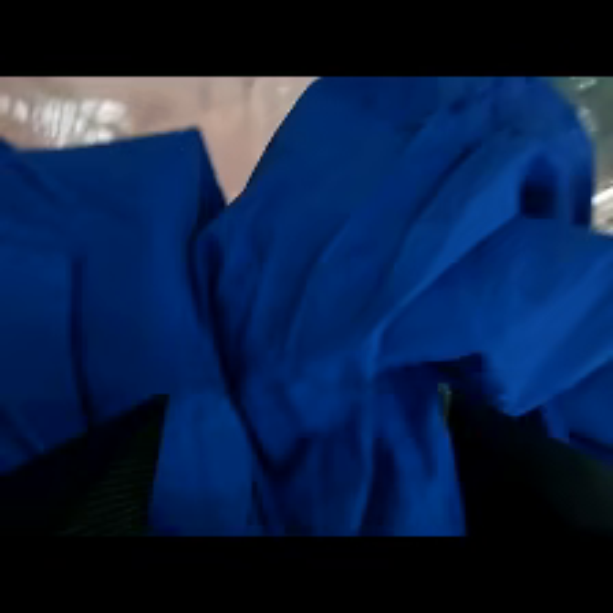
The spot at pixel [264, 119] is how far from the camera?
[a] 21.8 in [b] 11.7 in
[b] 11.7 in
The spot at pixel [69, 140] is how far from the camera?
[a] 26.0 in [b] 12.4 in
[b] 12.4 in
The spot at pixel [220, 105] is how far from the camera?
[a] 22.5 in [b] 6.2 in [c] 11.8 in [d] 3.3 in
[c] 11.8 in
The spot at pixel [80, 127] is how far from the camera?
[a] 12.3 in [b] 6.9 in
[a] 12.3 in
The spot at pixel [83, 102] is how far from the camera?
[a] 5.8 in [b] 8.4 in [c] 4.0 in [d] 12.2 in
[d] 12.2 in
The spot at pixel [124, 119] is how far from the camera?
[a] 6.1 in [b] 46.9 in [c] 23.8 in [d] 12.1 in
[d] 12.1 in
